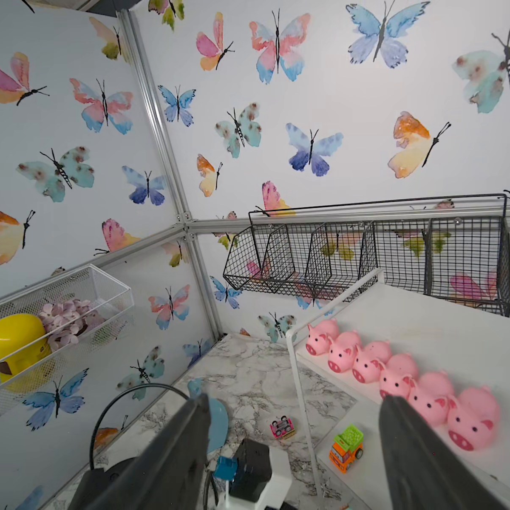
Tell me the sideways distance I'd have to cover to line up with the orange truck at [345, 450]. Report lengths in cm.
7.7 right

I want to know how far the orange truck at [345, 450] is from the camera. Report lengths in cm. Just the number.
38.5

How far is the orange truck at [345, 450] displaced vertically from the end effector's aim, in the end effector frame (cm)?
30.6 down

